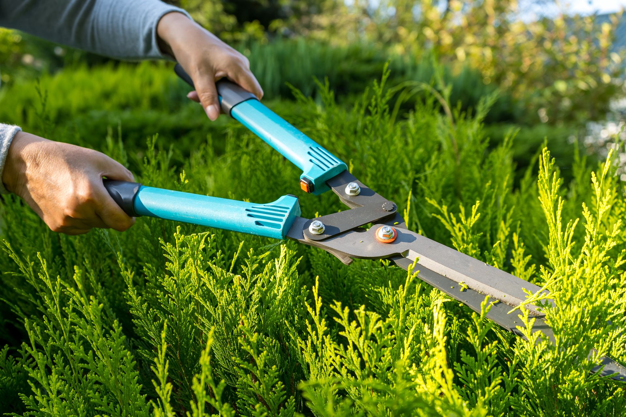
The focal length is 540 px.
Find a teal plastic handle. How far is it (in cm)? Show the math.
Position in the image: (276, 134)
Edge pixels: (176, 64), (333, 176)
Size in the image = sqrt((333 - 176)**2 + (176 - 64)**2) = 193 px
Actual size ~ 23.0 cm
Depth = focal length * actual size / size in the image = 540 * 23.0 / 193 = 64.4 cm
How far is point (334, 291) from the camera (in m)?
0.573
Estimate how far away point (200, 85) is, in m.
0.733
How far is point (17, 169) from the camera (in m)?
0.563
